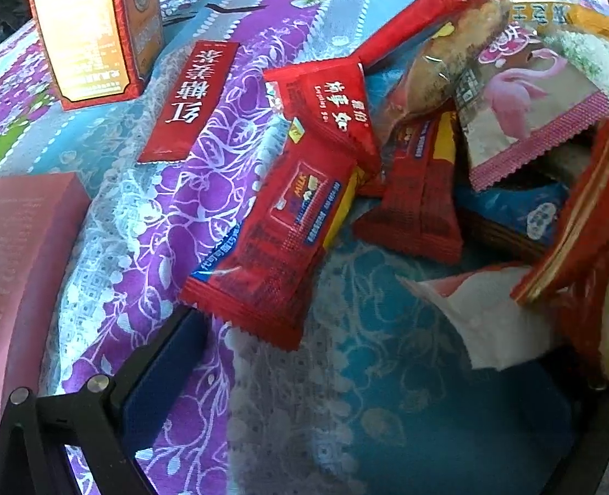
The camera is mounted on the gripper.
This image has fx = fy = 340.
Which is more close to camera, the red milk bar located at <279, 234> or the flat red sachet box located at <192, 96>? The red milk bar.
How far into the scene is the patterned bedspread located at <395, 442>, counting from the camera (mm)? It's roughly 82 millimeters from the lens.
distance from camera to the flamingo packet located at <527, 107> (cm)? Roughly 8.4 centimeters from the viewpoint.
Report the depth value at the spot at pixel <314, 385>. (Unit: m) Approximately 0.093 meters.
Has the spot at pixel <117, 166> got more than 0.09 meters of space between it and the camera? yes
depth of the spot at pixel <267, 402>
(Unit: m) Roughly 0.089 meters from the viewpoint.
